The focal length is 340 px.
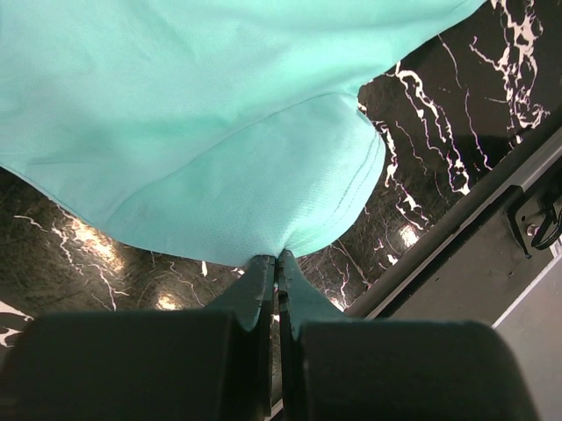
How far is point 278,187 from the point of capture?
0.17 m

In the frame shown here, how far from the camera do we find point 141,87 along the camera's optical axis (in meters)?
0.20

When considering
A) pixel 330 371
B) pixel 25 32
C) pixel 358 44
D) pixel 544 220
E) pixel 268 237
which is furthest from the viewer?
pixel 544 220

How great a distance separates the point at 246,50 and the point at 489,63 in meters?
0.24

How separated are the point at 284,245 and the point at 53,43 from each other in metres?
0.17

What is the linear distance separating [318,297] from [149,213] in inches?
5.56

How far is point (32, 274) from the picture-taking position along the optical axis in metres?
0.22

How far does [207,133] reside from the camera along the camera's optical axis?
0.22 meters

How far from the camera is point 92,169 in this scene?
0.20 m

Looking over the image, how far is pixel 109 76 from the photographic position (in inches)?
7.78

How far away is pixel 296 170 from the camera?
0.18 metres

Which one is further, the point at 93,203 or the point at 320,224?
the point at 93,203

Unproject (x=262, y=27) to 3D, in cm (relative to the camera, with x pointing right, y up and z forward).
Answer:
(-1.3, 12.1, 22.0)

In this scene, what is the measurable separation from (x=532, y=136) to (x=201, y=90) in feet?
1.15

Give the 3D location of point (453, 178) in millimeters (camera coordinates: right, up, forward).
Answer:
(167, 34, 332)

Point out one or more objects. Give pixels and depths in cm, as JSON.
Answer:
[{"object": "cloth", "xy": [229, 132], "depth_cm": 22.2}]

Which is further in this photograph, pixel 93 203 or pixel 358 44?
pixel 358 44

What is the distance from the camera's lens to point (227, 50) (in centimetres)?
21.5
